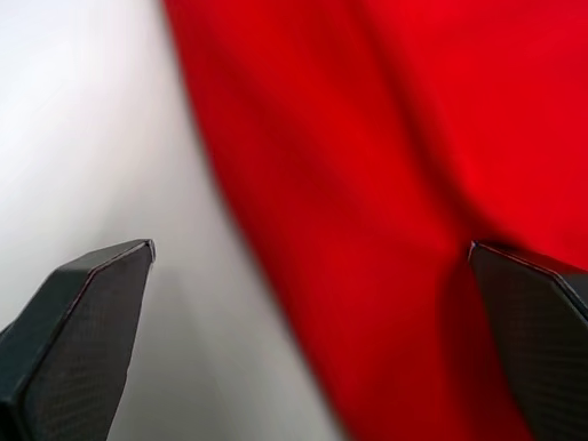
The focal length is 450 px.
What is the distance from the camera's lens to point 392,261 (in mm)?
100

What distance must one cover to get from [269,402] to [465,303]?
0.152ft

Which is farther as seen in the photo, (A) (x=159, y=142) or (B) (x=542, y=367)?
(A) (x=159, y=142)

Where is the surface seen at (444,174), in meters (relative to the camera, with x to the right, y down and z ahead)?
(0.035, -0.011, 0.106)

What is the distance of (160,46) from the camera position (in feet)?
0.430

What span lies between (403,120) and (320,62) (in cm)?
2.8

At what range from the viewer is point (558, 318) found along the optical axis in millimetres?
70

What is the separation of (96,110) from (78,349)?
0.078 m

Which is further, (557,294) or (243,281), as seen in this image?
(243,281)

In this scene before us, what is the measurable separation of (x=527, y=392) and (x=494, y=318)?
14mm

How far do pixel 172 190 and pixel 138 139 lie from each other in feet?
0.061

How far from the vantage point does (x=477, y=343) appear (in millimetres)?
92

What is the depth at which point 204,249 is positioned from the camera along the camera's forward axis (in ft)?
0.349

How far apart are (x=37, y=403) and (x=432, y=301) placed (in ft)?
0.247

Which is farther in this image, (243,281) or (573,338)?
(243,281)

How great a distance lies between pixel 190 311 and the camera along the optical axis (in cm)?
10.1

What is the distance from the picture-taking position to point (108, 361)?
0.076 metres

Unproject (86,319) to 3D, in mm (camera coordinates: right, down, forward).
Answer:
(-32, 15, 68)

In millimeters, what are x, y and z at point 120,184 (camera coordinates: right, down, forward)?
(-44, -9, 113)

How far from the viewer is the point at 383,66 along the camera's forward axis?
0.386ft

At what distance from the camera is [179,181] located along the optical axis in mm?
112
